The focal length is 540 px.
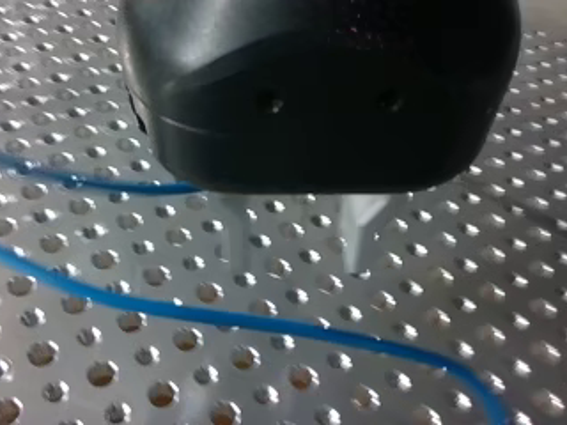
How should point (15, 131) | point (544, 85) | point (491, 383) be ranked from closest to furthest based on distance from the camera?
point (491, 383) < point (15, 131) < point (544, 85)

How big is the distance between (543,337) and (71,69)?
0.236 m

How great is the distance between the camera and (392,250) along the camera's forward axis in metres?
0.216

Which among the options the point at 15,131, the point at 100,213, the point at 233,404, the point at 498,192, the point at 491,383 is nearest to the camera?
the point at 233,404

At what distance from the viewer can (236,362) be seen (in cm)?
17.3

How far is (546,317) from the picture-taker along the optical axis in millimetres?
206

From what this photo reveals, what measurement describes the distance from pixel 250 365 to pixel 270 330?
0.015 meters

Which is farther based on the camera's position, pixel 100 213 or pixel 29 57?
pixel 29 57

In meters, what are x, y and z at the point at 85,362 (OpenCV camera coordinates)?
(-0.062, 0.047, 0.164)

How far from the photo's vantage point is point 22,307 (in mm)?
173

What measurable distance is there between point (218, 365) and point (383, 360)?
56mm

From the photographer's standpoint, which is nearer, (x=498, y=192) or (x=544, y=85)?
(x=498, y=192)

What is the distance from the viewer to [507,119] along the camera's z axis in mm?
290

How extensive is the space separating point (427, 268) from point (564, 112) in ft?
0.501

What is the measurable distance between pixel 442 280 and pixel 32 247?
0.501ft

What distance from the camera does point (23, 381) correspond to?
0.516ft

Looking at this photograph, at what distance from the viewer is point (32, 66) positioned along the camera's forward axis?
0.848 ft

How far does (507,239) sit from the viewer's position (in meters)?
0.231

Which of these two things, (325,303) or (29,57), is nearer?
(325,303)

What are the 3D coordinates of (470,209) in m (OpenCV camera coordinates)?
(0.081, -0.001, 0.239)

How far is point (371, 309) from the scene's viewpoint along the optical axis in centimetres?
19.6

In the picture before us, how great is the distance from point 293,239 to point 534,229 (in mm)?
107

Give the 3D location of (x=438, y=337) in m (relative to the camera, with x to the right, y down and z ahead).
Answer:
(0.055, 0.044, 0.192)
